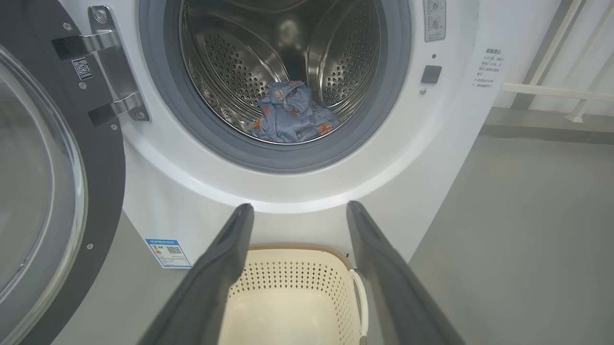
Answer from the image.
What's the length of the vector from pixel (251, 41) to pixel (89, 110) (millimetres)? 404 millimeters
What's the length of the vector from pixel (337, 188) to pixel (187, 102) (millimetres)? 267 millimeters
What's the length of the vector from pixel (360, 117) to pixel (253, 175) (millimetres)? 195 millimeters
